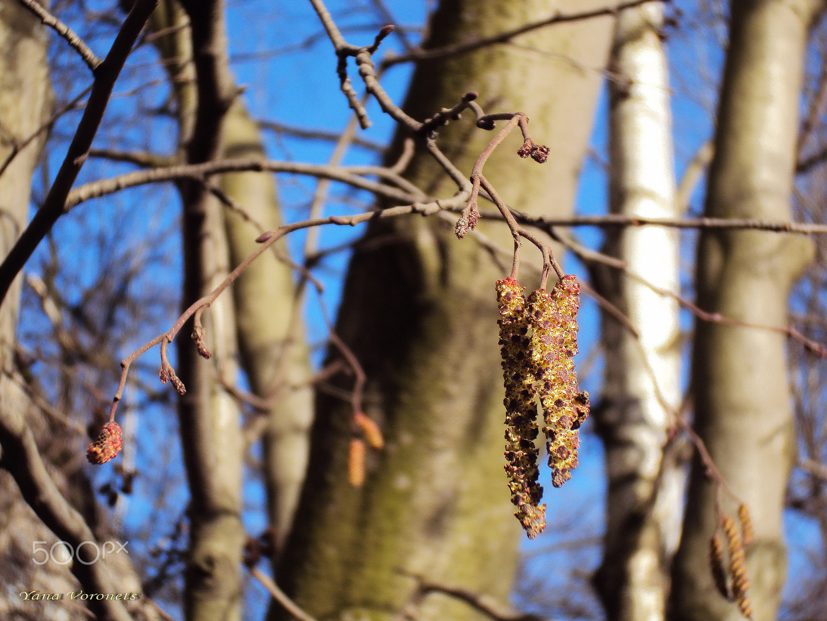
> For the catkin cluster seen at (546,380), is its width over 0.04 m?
No
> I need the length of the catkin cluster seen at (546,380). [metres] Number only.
0.066
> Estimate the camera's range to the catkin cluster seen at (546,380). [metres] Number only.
0.289
